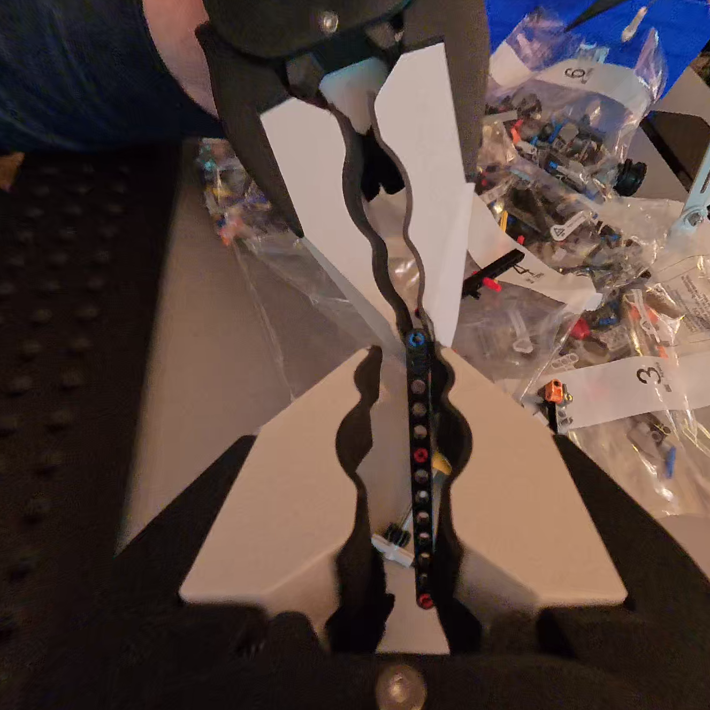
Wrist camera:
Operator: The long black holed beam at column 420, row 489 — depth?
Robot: 109 millimeters.
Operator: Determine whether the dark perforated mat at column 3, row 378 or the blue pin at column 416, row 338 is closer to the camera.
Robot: The blue pin.
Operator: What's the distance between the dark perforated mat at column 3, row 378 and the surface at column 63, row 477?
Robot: 67 millimeters.
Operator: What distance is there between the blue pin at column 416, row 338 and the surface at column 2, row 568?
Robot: 194 millimeters.
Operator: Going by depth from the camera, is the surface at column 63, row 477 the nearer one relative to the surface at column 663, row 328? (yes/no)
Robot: Yes.
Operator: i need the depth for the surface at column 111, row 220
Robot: 314 millimeters.
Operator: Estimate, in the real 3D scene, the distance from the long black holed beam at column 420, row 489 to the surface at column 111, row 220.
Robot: 293 millimeters.
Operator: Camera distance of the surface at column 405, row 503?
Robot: 233 millimeters.
